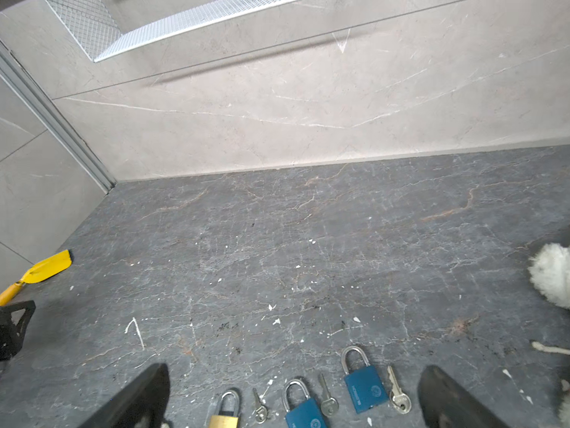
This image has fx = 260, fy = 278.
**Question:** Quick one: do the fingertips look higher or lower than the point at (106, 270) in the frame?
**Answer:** Lower

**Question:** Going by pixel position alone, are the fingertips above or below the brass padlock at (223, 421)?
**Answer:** Above

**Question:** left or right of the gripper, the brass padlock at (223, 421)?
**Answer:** Left

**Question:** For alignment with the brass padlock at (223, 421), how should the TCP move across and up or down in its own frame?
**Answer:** Left: 79 mm and down: 230 mm

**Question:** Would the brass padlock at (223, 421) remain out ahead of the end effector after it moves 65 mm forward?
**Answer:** Yes

